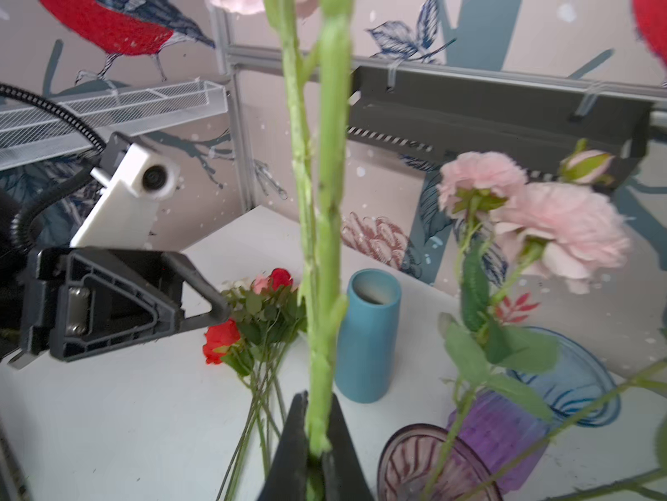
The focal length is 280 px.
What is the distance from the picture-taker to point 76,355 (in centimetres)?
16.2

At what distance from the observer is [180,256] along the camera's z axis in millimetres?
228

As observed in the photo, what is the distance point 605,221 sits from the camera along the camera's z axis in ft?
0.584

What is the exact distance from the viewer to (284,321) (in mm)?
560

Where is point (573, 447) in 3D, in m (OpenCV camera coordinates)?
(0.365, 0.282, 0.460)

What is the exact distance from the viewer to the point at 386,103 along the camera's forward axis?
0.529 m

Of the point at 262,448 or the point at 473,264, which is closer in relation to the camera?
the point at 473,264

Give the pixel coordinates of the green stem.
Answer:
(330, 260)

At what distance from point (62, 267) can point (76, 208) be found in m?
0.555

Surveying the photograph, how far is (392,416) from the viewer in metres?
0.475

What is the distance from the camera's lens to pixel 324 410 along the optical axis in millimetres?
72

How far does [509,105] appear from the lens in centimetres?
43.1

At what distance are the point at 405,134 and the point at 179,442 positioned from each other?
0.555 m

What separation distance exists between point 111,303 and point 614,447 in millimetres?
691

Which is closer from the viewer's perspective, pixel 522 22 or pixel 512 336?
pixel 512 336

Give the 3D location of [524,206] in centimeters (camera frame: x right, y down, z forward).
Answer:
(13.2, -2.9, 20.5)

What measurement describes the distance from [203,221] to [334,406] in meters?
0.877

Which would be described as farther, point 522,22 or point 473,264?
point 522,22
